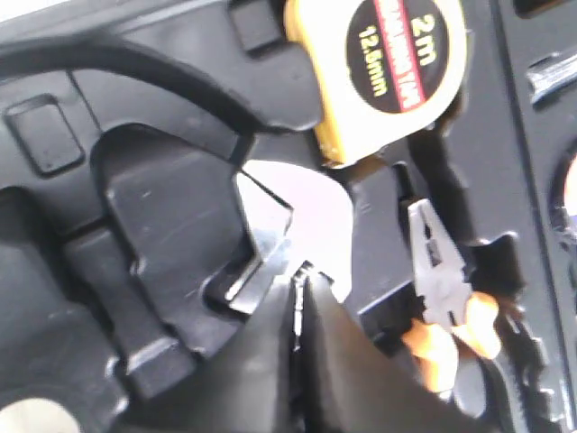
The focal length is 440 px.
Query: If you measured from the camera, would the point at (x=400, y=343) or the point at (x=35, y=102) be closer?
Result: point at (x=35, y=102)
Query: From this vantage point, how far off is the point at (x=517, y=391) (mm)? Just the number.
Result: 232
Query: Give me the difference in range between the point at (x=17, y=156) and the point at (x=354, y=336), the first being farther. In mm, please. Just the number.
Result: 32
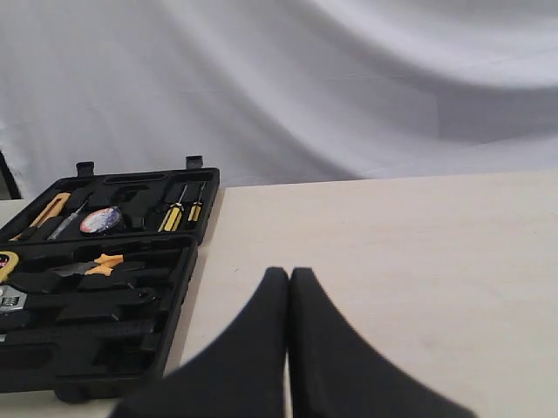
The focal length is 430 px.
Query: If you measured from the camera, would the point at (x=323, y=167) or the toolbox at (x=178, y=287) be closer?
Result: toolbox at (x=178, y=287)
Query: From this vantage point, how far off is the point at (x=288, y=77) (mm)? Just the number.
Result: 777
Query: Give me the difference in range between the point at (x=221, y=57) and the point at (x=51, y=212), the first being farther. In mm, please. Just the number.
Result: 133
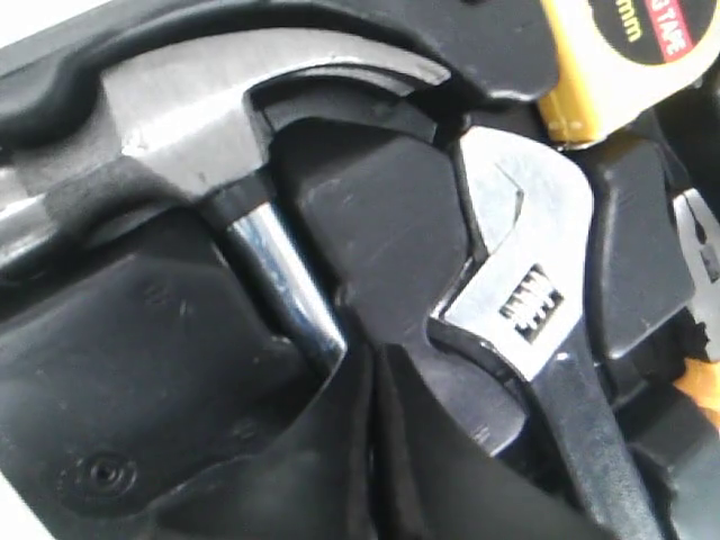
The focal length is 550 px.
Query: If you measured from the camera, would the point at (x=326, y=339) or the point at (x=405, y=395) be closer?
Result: point at (x=405, y=395)
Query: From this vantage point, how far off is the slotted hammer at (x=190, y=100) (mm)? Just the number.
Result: 102
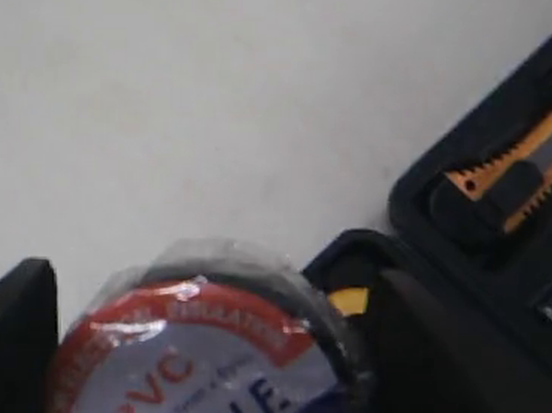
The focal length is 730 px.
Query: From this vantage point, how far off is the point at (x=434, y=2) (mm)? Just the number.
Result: 362
